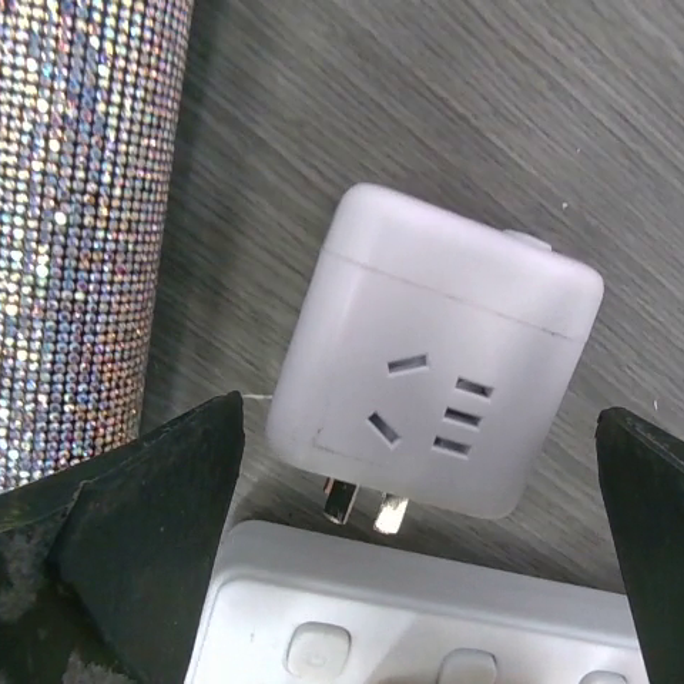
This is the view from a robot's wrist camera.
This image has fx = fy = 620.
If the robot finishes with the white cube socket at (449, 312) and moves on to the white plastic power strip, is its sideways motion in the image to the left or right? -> left
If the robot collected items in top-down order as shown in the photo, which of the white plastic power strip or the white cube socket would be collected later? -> the white plastic power strip
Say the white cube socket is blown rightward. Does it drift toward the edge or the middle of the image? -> the edge
